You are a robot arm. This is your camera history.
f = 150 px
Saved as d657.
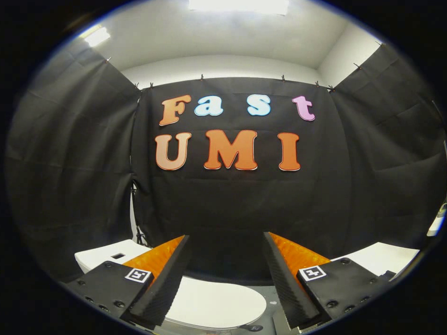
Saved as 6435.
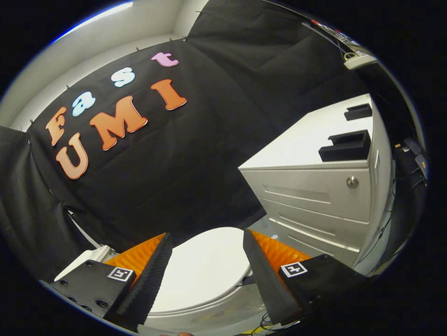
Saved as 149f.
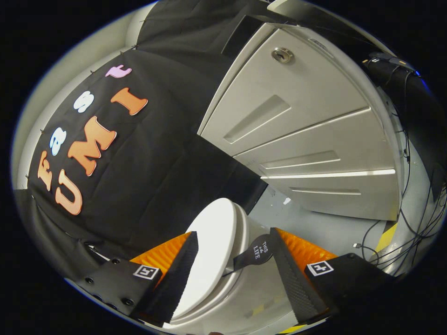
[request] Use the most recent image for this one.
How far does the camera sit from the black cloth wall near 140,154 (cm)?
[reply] Roughly 94.4 cm from the viewpoint.
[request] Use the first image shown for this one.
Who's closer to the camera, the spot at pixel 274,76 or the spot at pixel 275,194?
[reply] The spot at pixel 275,194 is nearer.
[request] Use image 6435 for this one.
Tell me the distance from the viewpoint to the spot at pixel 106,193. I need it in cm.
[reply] Its depth is about 84.8 cm.
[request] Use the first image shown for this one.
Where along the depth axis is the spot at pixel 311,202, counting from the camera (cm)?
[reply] Around 101.5 cm.
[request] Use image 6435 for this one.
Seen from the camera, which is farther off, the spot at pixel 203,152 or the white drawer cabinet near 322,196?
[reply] I'd go with the spot at pixel 203,152.
